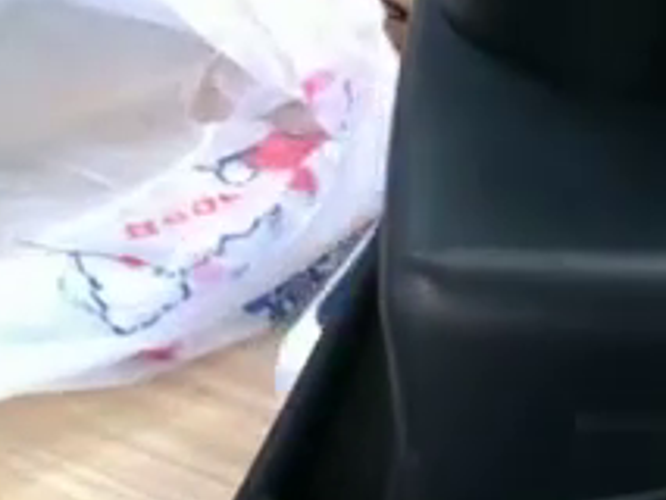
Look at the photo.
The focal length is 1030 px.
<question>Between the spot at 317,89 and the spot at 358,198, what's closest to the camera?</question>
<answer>The spot at 358,198</answer>
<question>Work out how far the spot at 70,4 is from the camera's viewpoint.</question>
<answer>54.8 centimeters</answer>
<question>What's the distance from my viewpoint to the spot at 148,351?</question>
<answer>37.6 centimeters</answer>
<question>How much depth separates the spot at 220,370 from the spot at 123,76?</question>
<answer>20.5 centimeters</answer>
